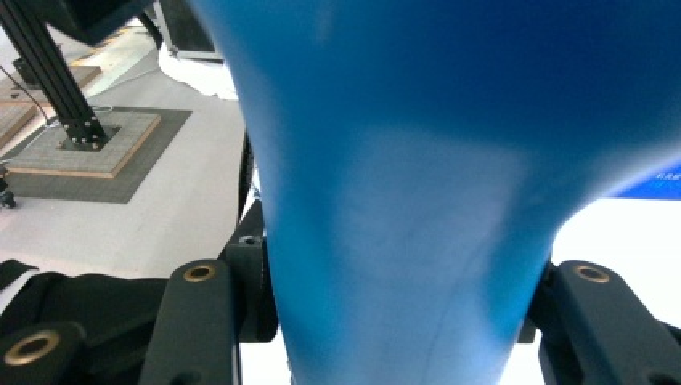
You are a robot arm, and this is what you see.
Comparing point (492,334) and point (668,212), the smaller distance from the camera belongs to point (492,334).
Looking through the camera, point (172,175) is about 131.7 centimetres away.
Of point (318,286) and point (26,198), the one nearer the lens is point (318,286).
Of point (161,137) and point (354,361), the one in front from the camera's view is point (354,361).
